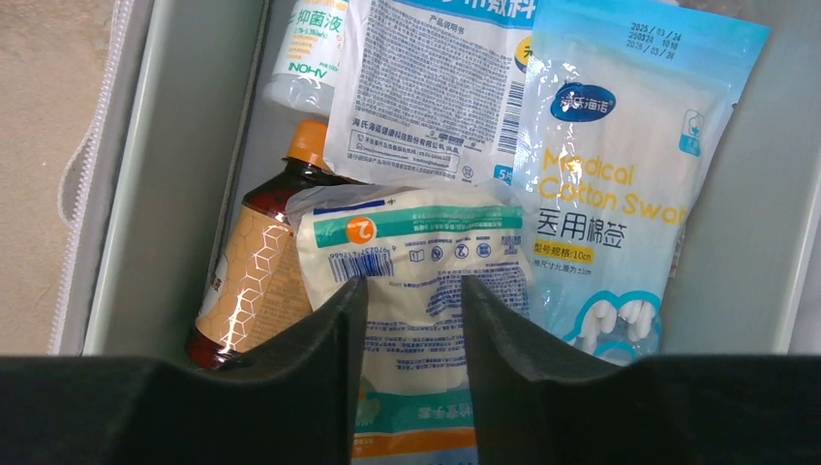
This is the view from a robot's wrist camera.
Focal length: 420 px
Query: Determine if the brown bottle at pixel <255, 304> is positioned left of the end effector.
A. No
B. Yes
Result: B
